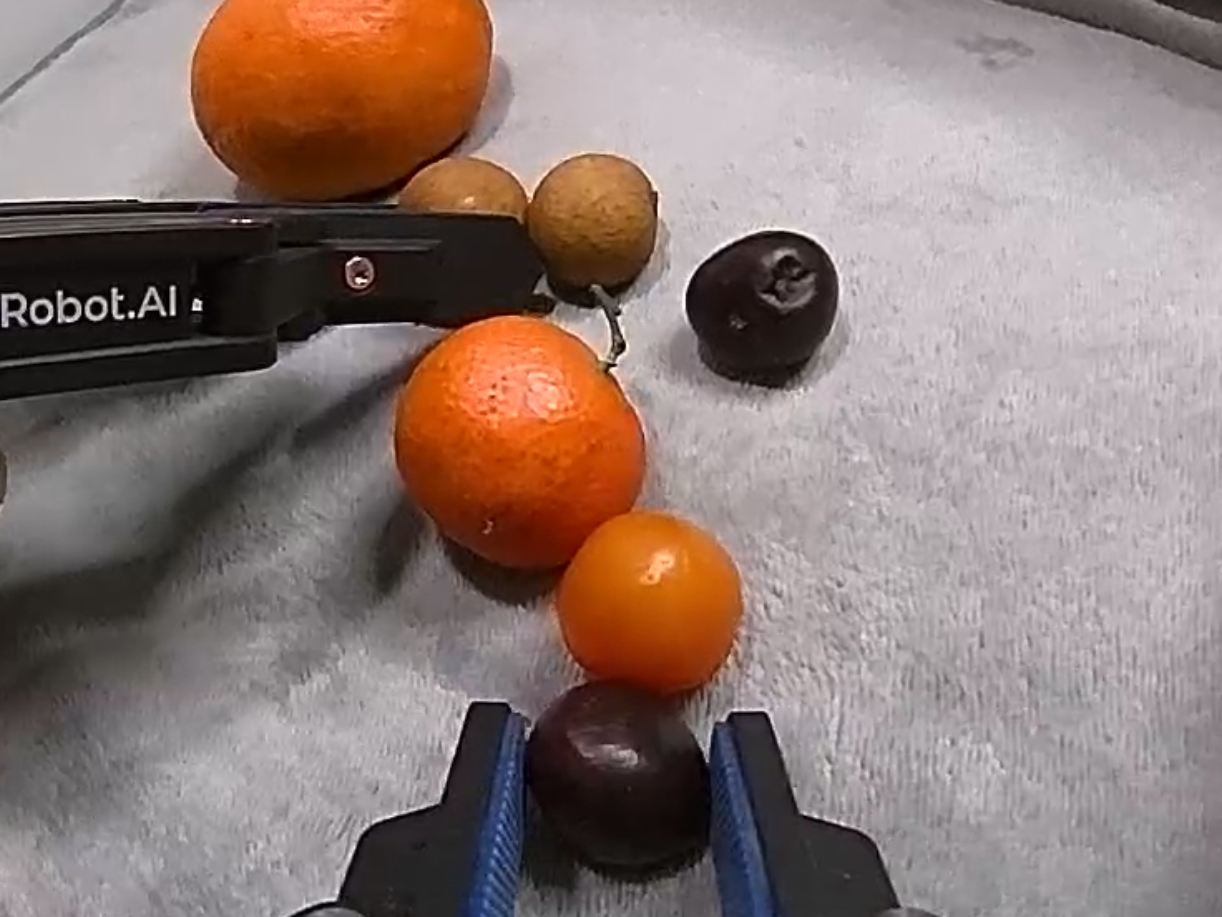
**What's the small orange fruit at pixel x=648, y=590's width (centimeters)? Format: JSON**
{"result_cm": 2.3}

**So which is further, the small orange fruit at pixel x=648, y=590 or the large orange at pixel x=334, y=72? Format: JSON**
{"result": "large orange"}

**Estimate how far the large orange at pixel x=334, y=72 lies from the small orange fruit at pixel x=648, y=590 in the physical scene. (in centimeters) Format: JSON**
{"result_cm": 14.2}

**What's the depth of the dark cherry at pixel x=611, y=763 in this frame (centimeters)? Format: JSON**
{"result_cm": 11.6}

